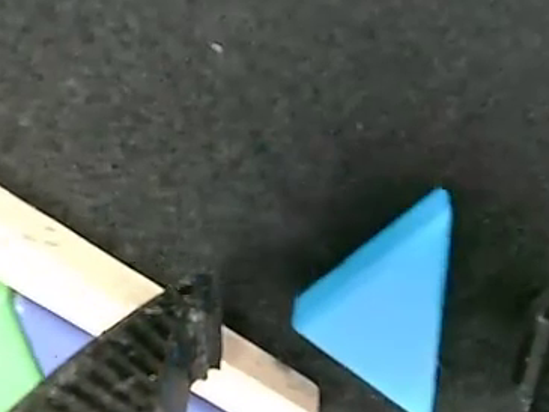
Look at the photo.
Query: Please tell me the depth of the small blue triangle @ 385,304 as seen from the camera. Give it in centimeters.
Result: About 11.7 cm.
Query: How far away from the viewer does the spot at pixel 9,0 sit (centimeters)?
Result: About 10.3 cm.
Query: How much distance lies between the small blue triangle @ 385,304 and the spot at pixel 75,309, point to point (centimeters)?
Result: About 5.5 cm.
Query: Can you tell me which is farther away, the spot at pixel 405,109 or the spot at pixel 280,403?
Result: The spot at pixel 280,403.
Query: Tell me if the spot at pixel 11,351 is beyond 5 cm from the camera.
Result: Yes.
